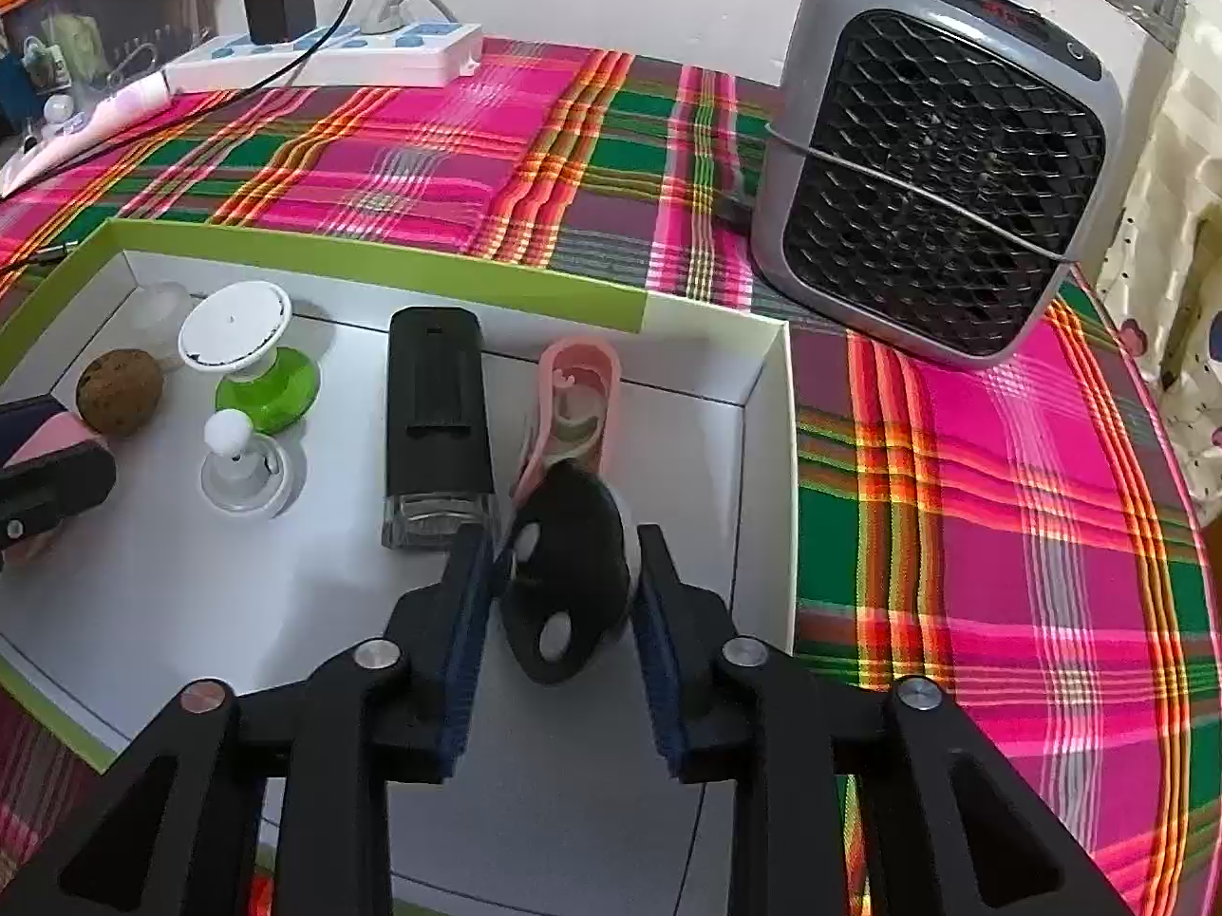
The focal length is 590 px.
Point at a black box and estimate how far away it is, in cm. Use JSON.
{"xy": [434, 414], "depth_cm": 13.4}
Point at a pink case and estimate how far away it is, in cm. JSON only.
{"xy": [576, 395], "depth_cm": 14.6}
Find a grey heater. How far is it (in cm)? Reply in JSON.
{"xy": [937, 158], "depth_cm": 13.4}
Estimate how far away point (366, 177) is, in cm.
24.3
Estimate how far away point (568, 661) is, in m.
0.101
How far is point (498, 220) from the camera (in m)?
0.222
